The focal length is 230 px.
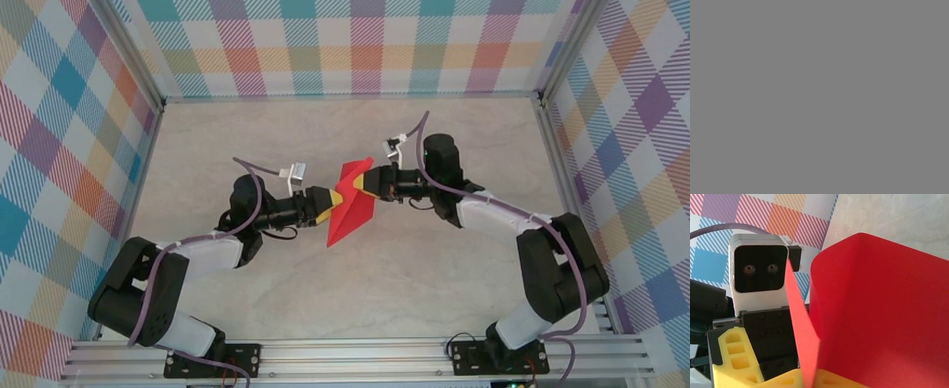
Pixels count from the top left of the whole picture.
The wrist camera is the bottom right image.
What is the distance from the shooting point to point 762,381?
0.415 feet

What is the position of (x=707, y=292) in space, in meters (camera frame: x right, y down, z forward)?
(-0.121, 0.002, 0.240)

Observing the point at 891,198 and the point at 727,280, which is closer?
the point at 891,198

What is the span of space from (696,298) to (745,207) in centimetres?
44.9

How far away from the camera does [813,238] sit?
0.695 m

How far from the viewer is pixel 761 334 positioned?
190 millimetres

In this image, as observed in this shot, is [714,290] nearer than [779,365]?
No

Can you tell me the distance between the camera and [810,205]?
2.163 ft

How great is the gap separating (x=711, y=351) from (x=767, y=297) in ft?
0.228

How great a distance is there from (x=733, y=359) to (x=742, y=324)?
5.4cm

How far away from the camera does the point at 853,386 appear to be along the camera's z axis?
0.073 metres

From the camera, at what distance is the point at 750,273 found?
6.96 inches

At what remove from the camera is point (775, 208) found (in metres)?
0.632

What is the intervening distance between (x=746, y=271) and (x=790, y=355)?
0.086 m

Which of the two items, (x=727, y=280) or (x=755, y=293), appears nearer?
(x=755, y=293)

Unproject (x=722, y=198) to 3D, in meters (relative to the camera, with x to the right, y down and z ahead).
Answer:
(-0.253, -0.240, 0.581)

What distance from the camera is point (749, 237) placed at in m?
0.173

